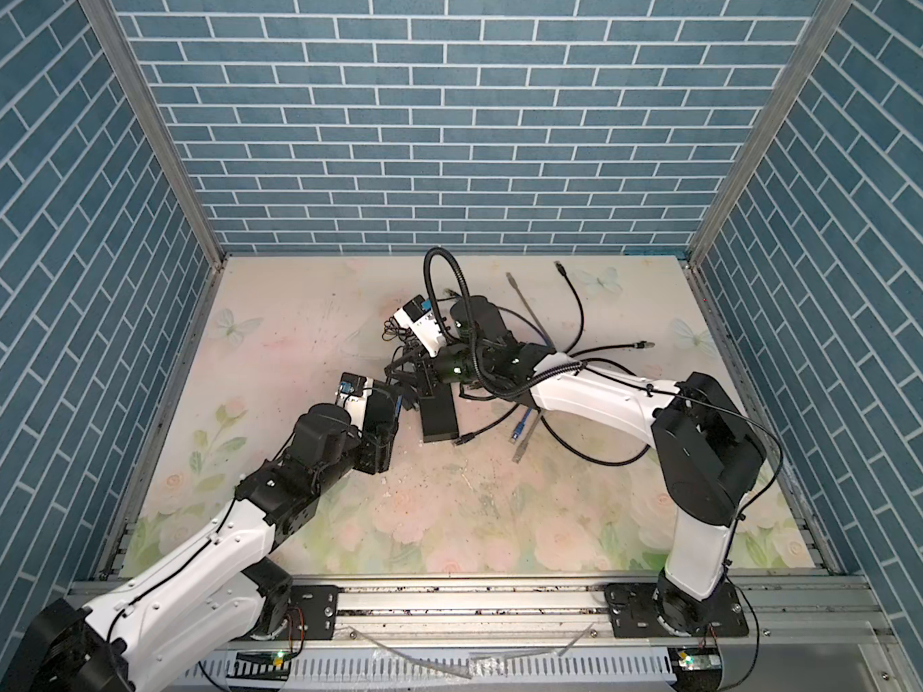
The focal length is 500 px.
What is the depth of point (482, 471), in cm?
89.7
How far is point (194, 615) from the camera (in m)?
0.558
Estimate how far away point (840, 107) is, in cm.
83.6
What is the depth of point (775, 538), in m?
0.829
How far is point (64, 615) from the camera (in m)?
0.425
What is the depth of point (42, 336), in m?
0.719
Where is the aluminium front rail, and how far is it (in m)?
(332, 615), 0.745 m
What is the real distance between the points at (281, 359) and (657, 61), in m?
0.928
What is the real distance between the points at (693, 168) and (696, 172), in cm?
1.6
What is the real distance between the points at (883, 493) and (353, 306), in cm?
98.0
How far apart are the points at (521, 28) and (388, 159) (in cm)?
36.3
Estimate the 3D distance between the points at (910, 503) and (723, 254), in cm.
62.4
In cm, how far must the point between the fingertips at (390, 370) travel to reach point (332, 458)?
21.2
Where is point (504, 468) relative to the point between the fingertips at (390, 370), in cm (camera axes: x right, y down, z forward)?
20.0, 18.5, 6.7
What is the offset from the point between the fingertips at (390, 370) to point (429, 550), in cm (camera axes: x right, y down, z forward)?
6.6, 28.7, -2.3
